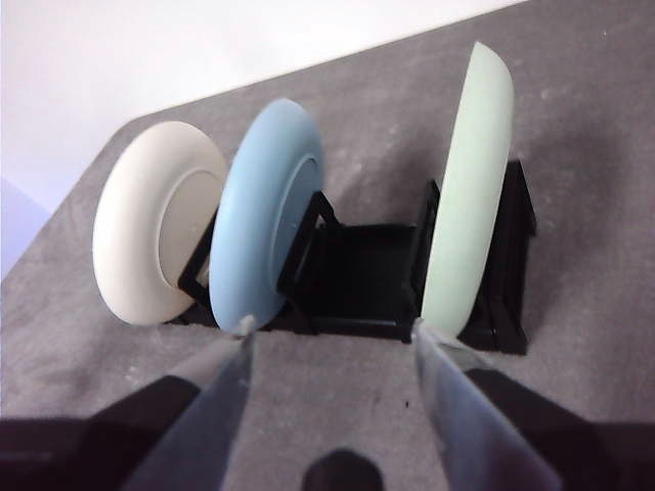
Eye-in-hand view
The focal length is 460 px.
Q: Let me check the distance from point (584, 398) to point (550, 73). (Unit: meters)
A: Estimated: 0.344 meters.
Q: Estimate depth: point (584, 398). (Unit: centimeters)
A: Close to 29.4 centimeters.
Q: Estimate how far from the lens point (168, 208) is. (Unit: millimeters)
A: About 411 millimeters from the camera.
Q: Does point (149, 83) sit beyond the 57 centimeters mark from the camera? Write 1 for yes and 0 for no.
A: 1
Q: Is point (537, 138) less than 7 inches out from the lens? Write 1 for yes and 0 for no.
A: 0
